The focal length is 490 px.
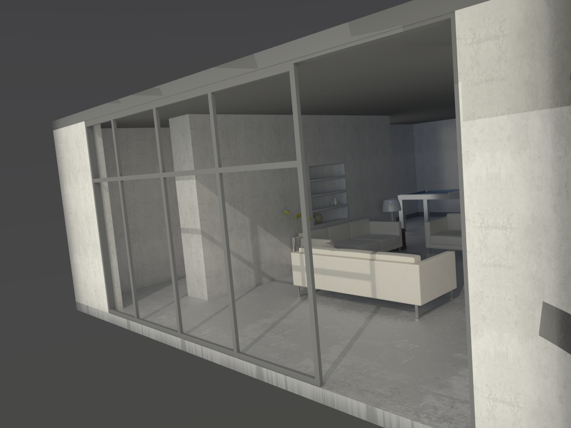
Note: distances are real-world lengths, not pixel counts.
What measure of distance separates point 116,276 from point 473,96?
5293 mm

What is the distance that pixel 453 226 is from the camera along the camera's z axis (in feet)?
27.7

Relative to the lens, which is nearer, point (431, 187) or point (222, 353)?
point (222, 353)

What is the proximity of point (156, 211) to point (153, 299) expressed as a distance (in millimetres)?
1592

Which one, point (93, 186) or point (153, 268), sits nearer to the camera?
point (93, 186)

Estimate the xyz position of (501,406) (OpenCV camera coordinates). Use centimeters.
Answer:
(123, 109, 281)

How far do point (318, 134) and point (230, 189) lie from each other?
209cm

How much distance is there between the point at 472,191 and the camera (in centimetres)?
276

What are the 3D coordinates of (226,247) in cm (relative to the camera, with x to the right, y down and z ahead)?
(-54, 30, 448)

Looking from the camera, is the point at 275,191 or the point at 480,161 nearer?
the point at 480,161

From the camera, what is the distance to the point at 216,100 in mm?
5410

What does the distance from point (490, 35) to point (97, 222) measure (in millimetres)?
5279

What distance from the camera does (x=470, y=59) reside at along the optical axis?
267 cm

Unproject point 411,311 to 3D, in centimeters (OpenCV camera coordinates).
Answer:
(140, 108, 551)

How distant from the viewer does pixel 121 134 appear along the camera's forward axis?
24.7ft

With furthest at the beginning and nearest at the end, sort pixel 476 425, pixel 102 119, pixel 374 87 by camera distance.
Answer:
pixel 102 119 > pixel 374 87 > pixel 476 425

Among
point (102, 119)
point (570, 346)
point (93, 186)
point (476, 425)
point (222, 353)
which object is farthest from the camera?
point (93, 186)

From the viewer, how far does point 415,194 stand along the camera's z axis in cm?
1087

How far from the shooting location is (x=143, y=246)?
25.6ft

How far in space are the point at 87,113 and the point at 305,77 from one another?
3181 millimetres

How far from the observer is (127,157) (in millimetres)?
7615

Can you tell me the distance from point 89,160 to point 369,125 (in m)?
5.10

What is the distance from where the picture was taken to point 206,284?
668 centimetres
